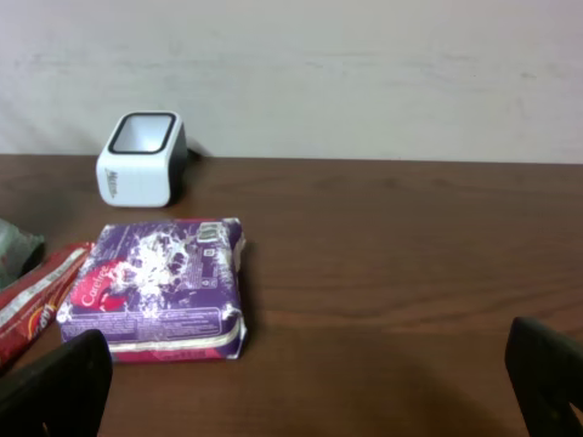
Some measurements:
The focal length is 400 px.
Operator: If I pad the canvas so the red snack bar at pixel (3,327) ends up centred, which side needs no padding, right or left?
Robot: right
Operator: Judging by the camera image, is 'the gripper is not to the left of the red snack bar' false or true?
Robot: true
